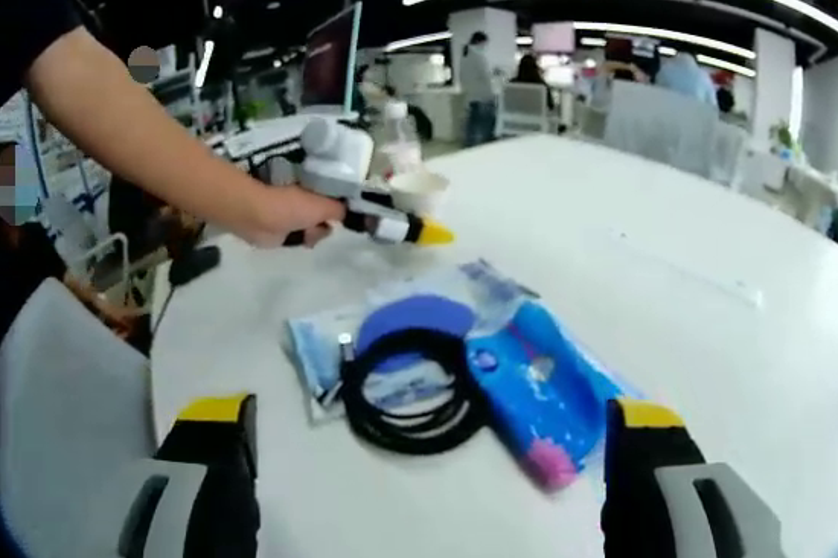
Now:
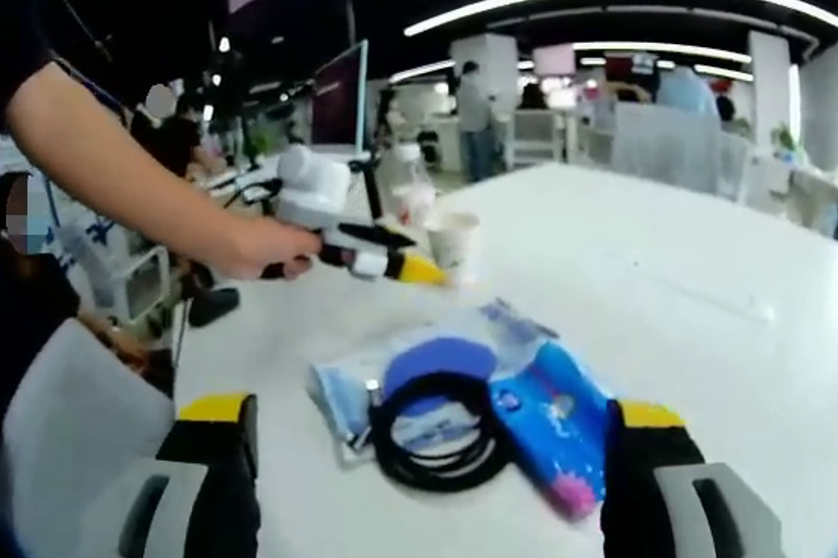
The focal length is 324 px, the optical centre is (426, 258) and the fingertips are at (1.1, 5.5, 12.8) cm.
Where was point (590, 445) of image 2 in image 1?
[570, 412]
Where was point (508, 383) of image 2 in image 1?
[485, 342]
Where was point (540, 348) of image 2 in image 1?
[520, 307]
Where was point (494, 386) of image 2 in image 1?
[470, 344]
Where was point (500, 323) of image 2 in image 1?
[481, 283]
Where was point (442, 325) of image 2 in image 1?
[421, 282]
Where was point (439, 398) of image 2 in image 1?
[414, 355]
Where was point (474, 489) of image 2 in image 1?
[447, 452]
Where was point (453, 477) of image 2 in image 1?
[425, 439]
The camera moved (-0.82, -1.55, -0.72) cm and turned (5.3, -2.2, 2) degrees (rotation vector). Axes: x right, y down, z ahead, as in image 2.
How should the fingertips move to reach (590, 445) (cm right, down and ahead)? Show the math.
Same point in image 1: (570, 412)
Lens distortion: too large to triangulate
Depth by eye ≈ 17.6 cm
Right of the camera ≈ 11.4 cm
Down from the camera ≈ 13.0 cm
From the fingertips = (right, down, depth) - fingertips = (11.4, 13.0, 17.6) - (1.1, 5.5, 12.8) = (10.3, 7.5, 4.8) cm
Is that point where the fingertips would close? no
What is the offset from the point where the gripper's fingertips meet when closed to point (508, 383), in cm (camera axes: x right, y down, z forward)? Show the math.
Same point in image 1: (485, 342)
Lens distortion: too large to triangulate
Depth by eye ≈ 23.4 cm
Right of the camera ≈ 6.4 cm
Down from the camera ≈ 9.8 cm
From the fingertips = (right, down, depth) - fingertips = (6.4, 9.8, 23.4) - (1.1, 5.5, 12.8) = (5.3, 4.3, 10.6) cm
Is that point where the fingertips would close? no
